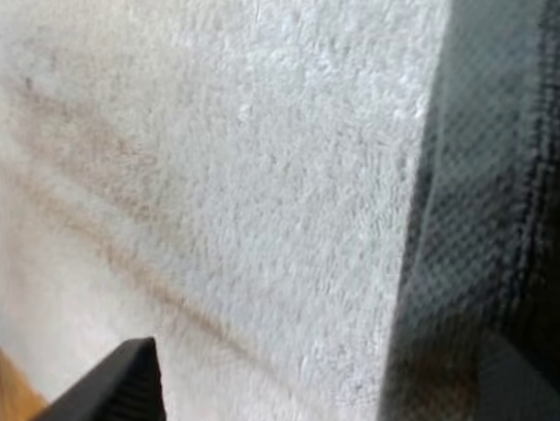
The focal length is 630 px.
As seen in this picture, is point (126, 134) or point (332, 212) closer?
point (332, 212)

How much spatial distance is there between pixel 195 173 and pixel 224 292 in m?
0.052

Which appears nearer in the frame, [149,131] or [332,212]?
[332,212]

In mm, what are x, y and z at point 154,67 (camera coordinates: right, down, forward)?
(-54, -61, 276)

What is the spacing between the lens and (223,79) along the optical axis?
245 millimetres

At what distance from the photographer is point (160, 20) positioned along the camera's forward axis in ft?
0.877

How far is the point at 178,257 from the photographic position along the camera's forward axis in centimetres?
28.9

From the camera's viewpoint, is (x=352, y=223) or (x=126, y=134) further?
(x=126, y=134)

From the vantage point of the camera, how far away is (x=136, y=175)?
0.992ft

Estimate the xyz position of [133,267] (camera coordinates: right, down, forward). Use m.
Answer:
(-0.074, 0.029, 0.320)

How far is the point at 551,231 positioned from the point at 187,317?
18.9 centimetres

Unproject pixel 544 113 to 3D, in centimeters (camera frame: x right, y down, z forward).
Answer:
(5.8, -2.1, 14.1)

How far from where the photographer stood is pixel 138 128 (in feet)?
0.962

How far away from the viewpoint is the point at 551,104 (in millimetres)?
140

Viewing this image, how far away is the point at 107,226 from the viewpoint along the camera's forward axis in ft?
1.085

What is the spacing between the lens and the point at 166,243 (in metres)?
0.295

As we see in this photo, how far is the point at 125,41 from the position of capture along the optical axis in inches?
11.37

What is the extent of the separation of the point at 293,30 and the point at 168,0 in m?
0.072

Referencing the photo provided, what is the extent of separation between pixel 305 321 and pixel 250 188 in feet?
0.181

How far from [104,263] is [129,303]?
29mm

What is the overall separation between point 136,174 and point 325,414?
142mm
